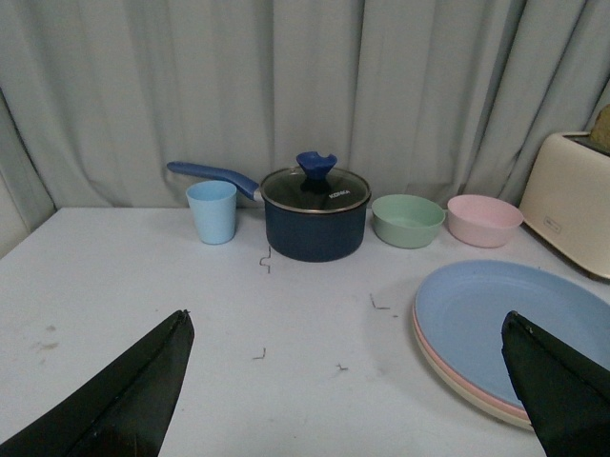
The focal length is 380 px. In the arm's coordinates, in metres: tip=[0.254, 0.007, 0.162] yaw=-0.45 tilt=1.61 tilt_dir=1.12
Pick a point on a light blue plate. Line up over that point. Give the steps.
Light blue plate: pixel (464, 300)
Spot straight below the gripper: below the image
Offset right in the image ≈ 0.203 m
Offset up in the image ≈ 0.304 m
Image right, in the arm's axes = (cos(yaw), sin(yaw)) = (cos(-0.45), sin(-0.45)) = (0.900, -0.435)
Image up, in the arm's axes = (-sin(yaw), cos(yaw)) = (0.435, 0.900)
Move = offset right · image right + offset up · image up = 0.203 · (0.900, -0.435) + 0.304 · (0.435, 0.900) = (0.315, 0.185) m
Target = tip + move = (0.254, 0.007) + (0.315, 0.185) = (0.569, 0.192) m
Length of the move = √(0.315² + 0.185²) = 0.365 m
Already lined up (within 0.02 m)? 0.365 ≥ 0.02, so no
